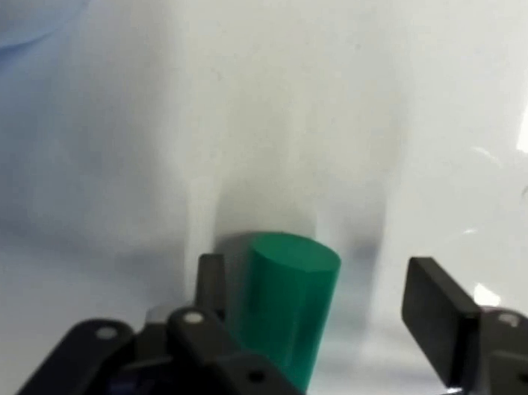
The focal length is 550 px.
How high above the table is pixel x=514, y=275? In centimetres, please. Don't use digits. zero centimetres
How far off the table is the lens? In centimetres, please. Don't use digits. eighteen centimetres
